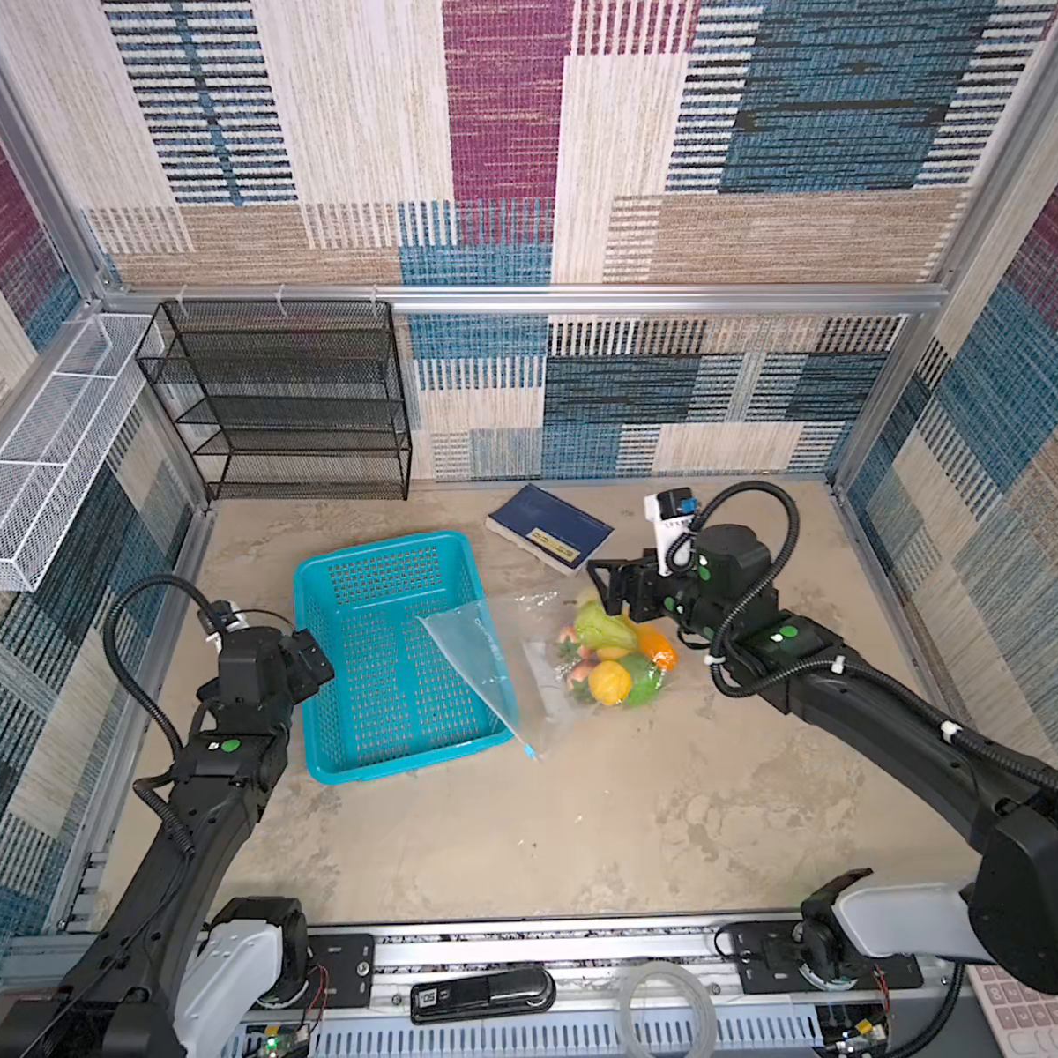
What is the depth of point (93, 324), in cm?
90.1
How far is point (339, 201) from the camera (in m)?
0.866
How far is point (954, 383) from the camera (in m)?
0.956
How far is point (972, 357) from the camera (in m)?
0.915
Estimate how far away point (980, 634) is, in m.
0.922
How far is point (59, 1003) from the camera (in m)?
0.404
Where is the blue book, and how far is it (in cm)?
(549, 528), 114.4 cm
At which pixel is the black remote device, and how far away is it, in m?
(531, 988), 0.688 m
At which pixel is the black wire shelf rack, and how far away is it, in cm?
(271, 400), 111.8 cm
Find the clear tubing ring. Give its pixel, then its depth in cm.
(628, 1039), 71.0 cm
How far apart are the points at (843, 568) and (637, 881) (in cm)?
63.4
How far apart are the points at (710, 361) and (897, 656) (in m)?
0.536
